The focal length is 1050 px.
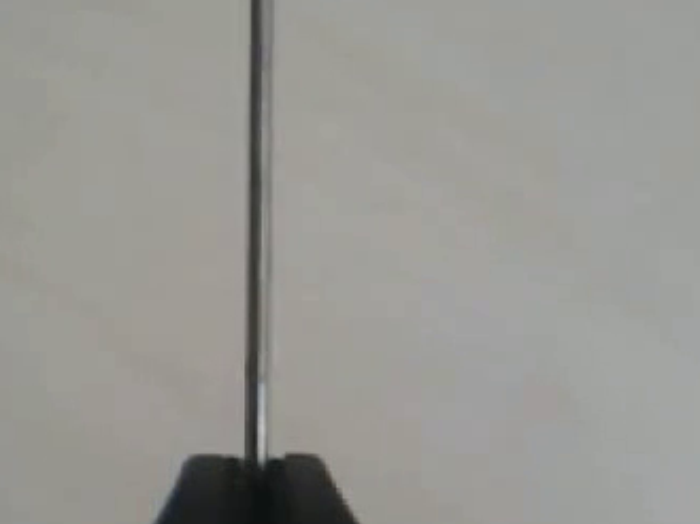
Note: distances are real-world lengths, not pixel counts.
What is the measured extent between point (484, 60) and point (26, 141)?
0.358ft

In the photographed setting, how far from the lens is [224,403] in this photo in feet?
0.828

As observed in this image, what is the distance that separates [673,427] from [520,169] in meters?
0.072

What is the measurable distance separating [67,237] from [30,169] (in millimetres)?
18

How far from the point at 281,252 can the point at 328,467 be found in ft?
0.176

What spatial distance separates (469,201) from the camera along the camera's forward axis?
252 millimetres

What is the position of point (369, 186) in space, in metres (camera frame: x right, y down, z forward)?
(0.004, -0.018, 0.249)

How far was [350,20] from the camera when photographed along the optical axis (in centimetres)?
24.4

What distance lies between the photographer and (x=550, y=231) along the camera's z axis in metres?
0.254

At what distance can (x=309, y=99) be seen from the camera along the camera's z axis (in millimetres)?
246

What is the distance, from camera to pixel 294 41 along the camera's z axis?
24.4cm

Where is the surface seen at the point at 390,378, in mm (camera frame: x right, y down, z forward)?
(10, 28, 255)

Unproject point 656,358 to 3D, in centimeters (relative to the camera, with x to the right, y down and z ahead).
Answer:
(7.2, 2.3, 25.9)

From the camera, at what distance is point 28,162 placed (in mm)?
242

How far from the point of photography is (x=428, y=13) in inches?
9.68

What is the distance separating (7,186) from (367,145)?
86 mm

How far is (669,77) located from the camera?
9.92 inches

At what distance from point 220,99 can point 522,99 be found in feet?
0.232
